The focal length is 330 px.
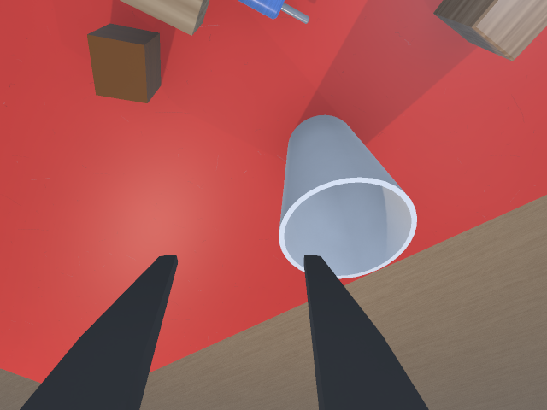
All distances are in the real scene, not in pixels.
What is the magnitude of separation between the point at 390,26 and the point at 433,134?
0.309ft

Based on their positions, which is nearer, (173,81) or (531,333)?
(173,81)

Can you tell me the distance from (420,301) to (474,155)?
163.2 cm

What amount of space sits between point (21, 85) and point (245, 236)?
214 mm

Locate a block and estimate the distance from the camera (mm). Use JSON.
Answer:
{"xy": [125, 62], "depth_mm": 191}

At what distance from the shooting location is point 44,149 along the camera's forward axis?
26.3cm

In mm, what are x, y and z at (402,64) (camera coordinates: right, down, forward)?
(91, -99, 230)

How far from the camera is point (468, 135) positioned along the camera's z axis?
10.44 inches

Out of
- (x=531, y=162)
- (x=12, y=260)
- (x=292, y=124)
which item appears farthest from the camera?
(x=12, y=260)

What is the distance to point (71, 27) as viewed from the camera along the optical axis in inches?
8.28

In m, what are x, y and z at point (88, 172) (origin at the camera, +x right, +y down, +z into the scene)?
(-0.158, -0.028, 0.277)

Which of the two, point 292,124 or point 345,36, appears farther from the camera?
point 292,124

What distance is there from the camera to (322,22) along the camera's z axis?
212mm

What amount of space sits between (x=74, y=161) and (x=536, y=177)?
1.320ft

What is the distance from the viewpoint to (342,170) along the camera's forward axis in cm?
16.9

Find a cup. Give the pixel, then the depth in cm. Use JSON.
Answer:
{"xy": [343, 212], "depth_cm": 24.3}

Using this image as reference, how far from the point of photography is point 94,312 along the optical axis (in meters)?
0.400

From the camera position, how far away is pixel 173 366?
6.737ft

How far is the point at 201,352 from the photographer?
1.959 m
